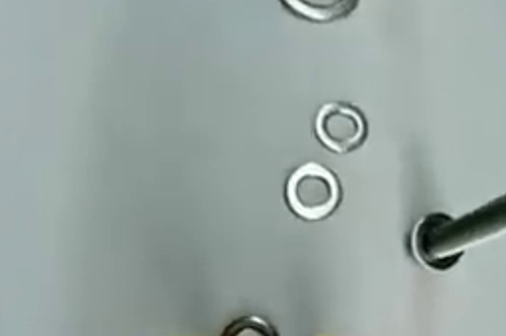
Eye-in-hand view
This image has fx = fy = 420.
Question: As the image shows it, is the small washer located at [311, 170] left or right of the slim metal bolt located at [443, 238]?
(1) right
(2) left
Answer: (2)

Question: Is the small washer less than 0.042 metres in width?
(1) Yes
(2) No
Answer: (1)

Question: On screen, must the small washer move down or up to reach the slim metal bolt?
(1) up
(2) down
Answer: (2)

